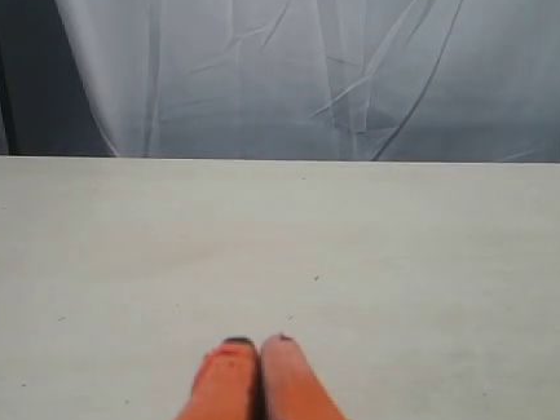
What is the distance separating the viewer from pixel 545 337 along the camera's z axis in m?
0.452

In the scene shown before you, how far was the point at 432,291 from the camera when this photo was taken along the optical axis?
1.628ft

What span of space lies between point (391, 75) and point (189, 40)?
0.243m

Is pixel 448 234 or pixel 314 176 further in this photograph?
pixel 314 176

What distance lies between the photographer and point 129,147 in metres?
0.789

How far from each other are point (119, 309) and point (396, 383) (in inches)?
7.91

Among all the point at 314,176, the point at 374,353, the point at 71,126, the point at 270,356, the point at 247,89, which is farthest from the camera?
the point at 71,126

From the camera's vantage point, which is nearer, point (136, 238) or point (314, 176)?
point (136, 238)

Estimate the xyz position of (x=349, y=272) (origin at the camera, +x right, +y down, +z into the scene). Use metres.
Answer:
(0.056, 0.050, 0.516)

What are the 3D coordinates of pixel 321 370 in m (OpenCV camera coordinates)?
(0.027, 0.103, 0.412)

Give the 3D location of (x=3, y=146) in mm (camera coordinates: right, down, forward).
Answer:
(-484, -111, 1100)

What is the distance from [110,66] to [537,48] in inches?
19.55

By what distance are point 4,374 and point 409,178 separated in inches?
17.28

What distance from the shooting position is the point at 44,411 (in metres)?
0.371

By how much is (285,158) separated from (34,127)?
0.524m

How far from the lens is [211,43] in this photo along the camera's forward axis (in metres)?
0.746

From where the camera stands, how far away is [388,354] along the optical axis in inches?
16.88

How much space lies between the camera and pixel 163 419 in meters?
0.369

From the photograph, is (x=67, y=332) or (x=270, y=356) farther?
(x=67, y=332)

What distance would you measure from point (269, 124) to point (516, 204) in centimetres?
31.0

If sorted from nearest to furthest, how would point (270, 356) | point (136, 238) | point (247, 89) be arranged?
point (270, 356) < point (136, 238) < point (247, 89)

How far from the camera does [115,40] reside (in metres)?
0.736

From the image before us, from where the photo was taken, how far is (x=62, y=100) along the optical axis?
3.441 feet
